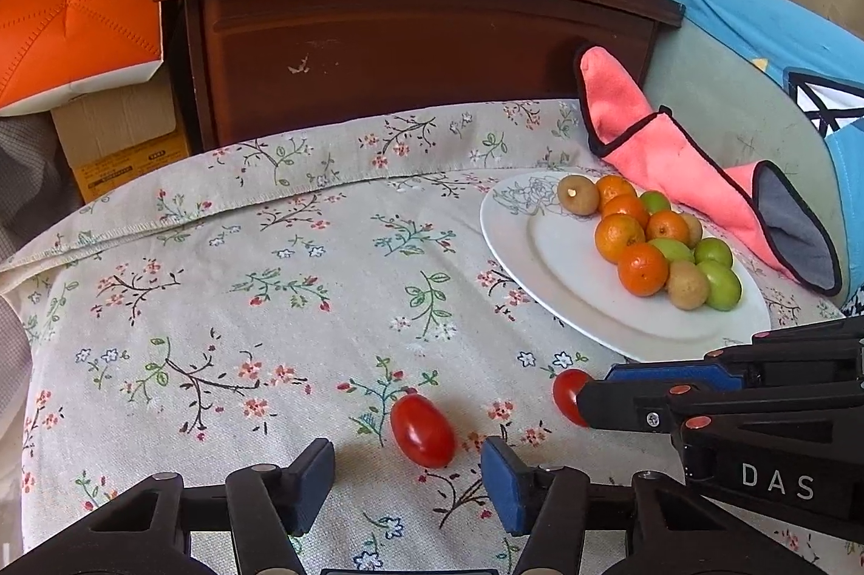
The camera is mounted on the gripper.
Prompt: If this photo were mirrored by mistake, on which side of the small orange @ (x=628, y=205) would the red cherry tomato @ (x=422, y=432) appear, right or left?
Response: right

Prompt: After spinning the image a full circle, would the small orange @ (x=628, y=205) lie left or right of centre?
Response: right

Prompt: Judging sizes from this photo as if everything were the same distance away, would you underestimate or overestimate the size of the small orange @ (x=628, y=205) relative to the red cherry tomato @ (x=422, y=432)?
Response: underestimate

